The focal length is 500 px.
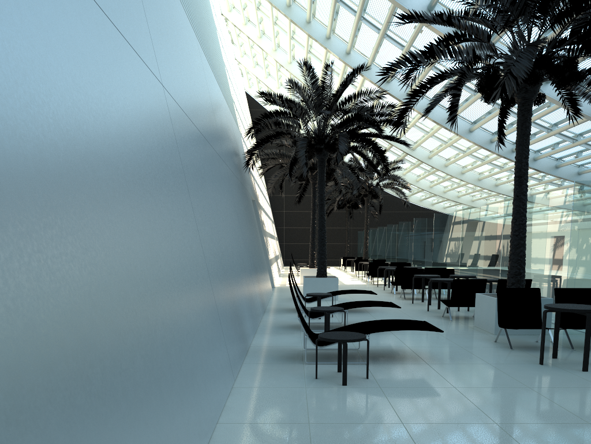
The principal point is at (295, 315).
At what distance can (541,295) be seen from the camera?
10660mm

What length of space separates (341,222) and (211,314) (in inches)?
1372

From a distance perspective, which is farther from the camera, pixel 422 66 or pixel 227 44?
pixel 227 44

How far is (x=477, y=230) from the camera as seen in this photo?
14.2 metres

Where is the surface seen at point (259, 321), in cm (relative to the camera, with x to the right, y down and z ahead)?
(-73, 12, 1012)

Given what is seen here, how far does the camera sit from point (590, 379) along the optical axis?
589cm

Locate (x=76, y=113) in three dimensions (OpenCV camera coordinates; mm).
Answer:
(-1167, -1079, 2681)

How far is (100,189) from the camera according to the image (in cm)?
278

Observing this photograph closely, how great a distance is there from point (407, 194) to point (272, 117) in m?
26.0

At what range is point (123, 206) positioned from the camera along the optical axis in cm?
312

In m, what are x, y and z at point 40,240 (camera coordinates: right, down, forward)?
(-1.01, -0.30, 2.00)

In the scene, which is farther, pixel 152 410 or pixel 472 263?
pixel 472 263

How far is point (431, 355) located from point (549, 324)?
3.04m

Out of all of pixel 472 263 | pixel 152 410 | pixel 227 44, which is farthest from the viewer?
pixel 227 44

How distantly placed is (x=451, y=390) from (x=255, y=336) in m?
4.06

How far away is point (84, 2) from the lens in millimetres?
3246

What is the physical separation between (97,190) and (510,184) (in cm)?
2743

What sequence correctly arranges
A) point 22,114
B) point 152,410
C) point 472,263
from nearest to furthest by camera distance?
point 22,114 → point 152,410 → point 472,263

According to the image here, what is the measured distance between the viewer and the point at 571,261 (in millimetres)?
8693

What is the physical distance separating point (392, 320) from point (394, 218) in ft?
109

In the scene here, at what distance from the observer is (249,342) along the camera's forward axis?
7.84 meters

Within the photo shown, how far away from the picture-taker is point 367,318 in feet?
35.4

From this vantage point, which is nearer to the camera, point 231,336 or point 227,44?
point 231,336
